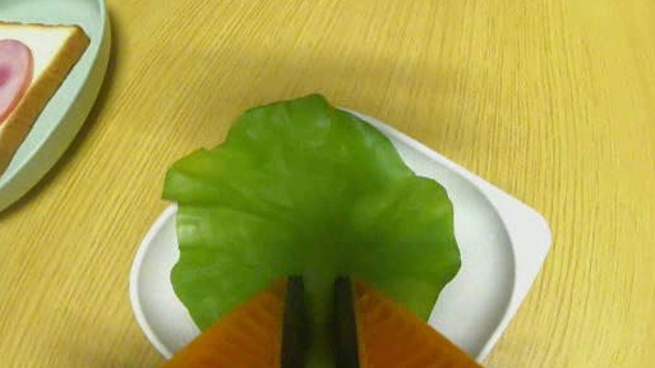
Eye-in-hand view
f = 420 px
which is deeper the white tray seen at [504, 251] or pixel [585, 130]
Pixel [585, 130].
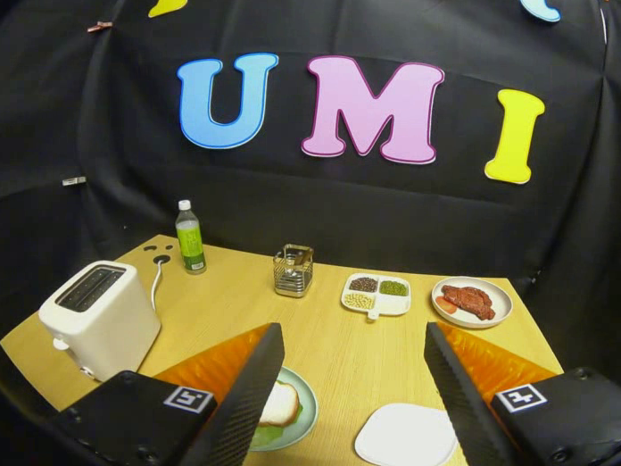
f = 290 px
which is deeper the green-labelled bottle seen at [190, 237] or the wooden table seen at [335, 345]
The green-labelled bottle.
